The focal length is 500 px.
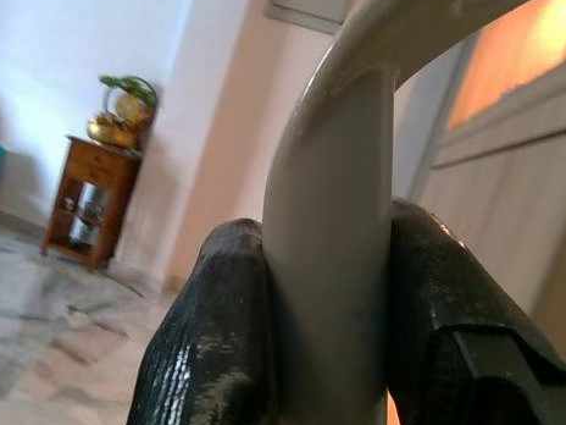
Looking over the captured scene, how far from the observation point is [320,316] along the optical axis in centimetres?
7.4

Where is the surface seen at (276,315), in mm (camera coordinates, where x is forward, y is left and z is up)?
(76, 1, -16)

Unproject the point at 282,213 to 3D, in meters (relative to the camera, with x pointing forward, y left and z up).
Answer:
(0.073, 0.000, 0.000)

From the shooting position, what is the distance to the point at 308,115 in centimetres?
7.0

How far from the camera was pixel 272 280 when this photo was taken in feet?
0.25

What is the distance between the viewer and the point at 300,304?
7.4 centimetres

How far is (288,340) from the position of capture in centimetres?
7.6

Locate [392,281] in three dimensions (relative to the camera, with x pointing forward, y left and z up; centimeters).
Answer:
(7.2, -1.6, -1.0)

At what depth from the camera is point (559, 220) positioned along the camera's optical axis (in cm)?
85.3

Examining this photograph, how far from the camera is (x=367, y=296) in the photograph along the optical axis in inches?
2.87

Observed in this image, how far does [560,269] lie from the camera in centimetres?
82.6

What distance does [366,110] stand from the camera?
72mm

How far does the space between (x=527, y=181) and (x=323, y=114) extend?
104.4cm
